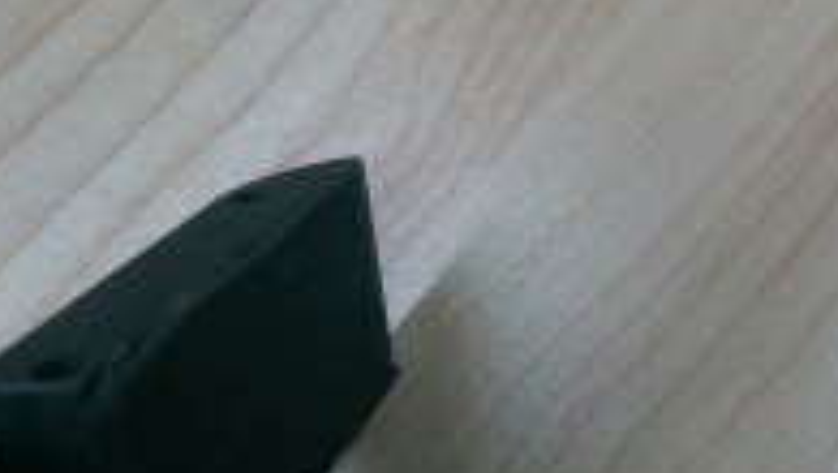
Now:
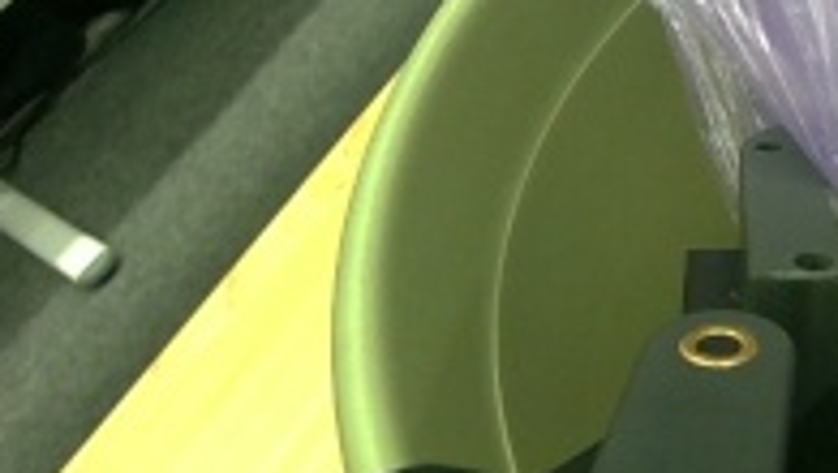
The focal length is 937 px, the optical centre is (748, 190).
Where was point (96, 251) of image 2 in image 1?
out of view
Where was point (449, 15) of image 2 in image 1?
out of view
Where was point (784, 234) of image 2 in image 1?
moved
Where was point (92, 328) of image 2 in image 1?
out of view
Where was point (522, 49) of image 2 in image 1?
out of view
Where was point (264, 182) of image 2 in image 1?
out of view
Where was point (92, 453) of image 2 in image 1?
out of view
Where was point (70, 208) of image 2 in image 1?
out of view
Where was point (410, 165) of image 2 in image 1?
out of view
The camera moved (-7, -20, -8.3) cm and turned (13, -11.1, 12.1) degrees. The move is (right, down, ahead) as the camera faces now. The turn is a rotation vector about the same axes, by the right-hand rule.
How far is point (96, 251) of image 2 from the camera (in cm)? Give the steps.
Same point in image 1: out of view, so can't triangulate
Depth by eye ~ 146.0 cm
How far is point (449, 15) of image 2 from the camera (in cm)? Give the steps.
Same point in image 1: out of view, so can't triangulate
Depth by eye ~ 16.3 cm
